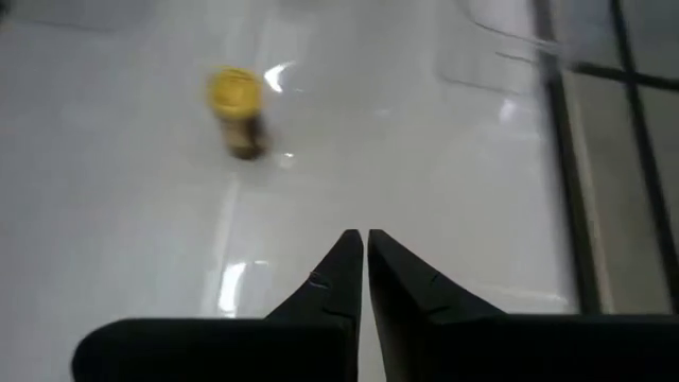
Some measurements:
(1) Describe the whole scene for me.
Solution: A black gripper points over a shiny, pale surface with bright reflections on it. A small brown container with a yellow top sits toward the upper left, and dark edges or bars run along the right side. The picture is somewhat blurry.
(2) Please tell me the depth of the yellow-lidded jar at pixel (236,98) as seen from the camera. [cm]
Solution: 30.5
(3) What's the range from the camera to pixel (170,183) in cm?
Solution: 38.5
(4) How far back from the lens is pixel (17,141) in cm?
Solution: 38.1
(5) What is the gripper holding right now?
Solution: Nothing
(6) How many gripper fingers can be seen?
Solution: Two
(7) Kindly provide the distance between pixel (92,24) and pixel (17,141). [cm]
Solution: 17.5
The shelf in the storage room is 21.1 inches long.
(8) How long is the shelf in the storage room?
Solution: The shelf in the storage room is 21.1 inches long.
